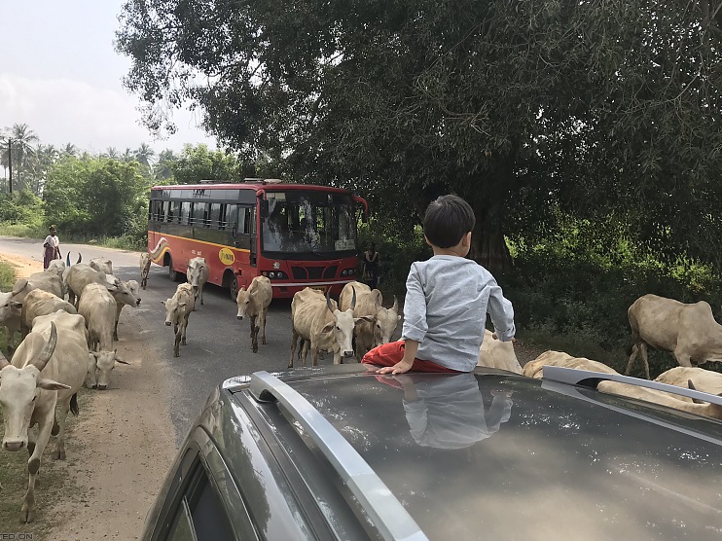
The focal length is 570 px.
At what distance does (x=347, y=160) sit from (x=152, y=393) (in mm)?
5686

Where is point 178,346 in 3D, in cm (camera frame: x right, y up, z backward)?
(-292, -122, -909)

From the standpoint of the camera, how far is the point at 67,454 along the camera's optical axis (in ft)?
17.6

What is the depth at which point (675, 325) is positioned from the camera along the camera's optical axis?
25.9 feet

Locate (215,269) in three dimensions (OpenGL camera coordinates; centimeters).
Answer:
(-377, 4, -1475)

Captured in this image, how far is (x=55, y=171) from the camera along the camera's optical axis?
37519 mm

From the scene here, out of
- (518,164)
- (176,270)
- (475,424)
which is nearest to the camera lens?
(475,424)

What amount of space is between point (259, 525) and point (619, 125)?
26.9 feet

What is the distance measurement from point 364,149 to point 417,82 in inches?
57.4

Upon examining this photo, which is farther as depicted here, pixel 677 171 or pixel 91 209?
pixel 91 209

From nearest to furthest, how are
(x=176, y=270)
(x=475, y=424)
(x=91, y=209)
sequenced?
(x=475, y=424) < (x=176, y=270) < (x=91, y=209)

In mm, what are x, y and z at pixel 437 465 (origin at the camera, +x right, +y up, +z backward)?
(191, -488, -1416)

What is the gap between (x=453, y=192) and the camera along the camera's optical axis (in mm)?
12068

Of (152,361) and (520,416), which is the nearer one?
(520,416)

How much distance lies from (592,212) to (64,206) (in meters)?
33.5

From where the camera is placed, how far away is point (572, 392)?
6.83ft

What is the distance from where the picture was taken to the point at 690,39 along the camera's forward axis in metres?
8.37

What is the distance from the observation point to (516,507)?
4.05 ft

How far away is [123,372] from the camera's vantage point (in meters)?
8.08

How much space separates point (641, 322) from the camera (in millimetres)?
8405

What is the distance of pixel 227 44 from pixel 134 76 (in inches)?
113

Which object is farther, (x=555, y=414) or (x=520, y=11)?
(x=520, y=11)

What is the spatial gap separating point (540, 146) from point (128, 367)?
7915mm
